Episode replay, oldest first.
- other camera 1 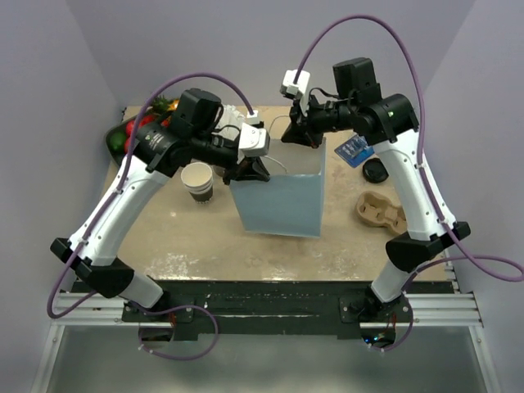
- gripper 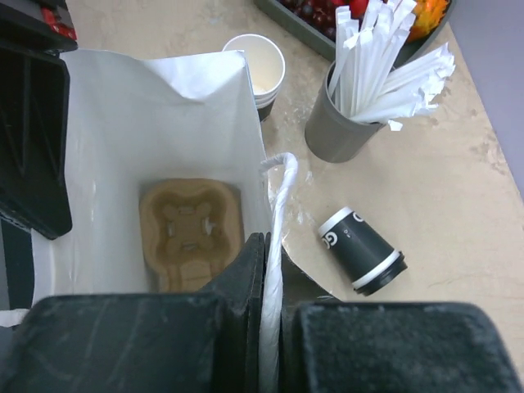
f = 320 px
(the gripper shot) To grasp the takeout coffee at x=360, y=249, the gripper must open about 7 cm.
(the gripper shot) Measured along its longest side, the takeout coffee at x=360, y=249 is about 12 cm.
